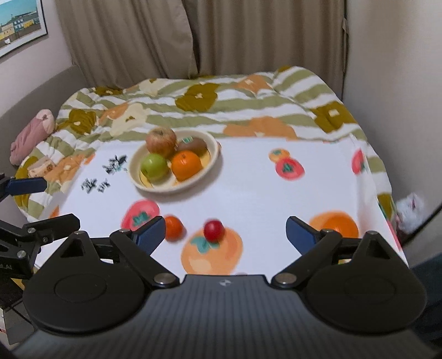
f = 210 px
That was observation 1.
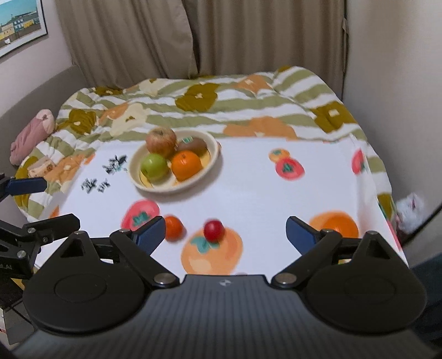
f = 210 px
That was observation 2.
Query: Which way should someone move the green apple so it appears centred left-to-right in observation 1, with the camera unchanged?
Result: right
